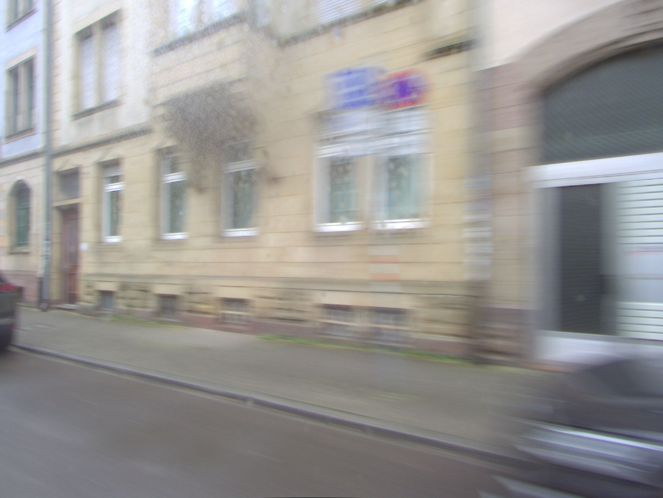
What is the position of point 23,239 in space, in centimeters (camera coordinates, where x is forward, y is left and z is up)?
(1328, 1045, 30)

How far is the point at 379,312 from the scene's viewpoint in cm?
668

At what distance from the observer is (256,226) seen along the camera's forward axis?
7861 millimetres

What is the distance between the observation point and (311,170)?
7347 millimetres

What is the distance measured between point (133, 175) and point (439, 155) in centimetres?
746

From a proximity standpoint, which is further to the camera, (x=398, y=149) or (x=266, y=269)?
(x=266, y=269)

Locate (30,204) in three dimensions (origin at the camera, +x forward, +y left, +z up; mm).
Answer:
(12905, 9887, 1391)

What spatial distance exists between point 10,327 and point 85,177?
5422 mm

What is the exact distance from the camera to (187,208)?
9711mm

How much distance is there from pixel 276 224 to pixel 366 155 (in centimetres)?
355

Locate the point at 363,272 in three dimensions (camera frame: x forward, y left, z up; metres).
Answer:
(6.76, -0.53, -0.37)

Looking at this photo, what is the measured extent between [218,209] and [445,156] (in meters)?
4.72

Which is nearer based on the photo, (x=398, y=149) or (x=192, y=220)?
(x=398, y=149)

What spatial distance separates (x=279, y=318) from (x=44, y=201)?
30.0 feet

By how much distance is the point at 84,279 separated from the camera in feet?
35.0

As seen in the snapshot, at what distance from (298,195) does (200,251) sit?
2.74 metres

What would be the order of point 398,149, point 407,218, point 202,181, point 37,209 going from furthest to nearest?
point 37,209
point 202,181
point 407,218
point 398,149

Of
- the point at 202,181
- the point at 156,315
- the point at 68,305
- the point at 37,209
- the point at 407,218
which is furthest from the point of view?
the point at 37,209

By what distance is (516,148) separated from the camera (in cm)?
570

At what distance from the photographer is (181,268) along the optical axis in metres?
8.88

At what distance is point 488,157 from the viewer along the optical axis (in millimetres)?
5855

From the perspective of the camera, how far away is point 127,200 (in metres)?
9.91

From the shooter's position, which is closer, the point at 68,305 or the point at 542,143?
the point at 542,143
